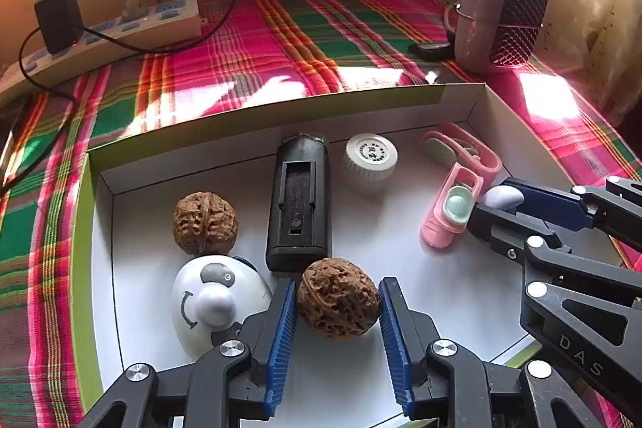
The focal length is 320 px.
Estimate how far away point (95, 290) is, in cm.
9.8
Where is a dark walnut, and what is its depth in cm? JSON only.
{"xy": [337, 301], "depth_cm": 10.5}
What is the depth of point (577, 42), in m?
0.47
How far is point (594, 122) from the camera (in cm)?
27.7
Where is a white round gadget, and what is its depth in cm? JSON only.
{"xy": [217, 292], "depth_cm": 10.1}
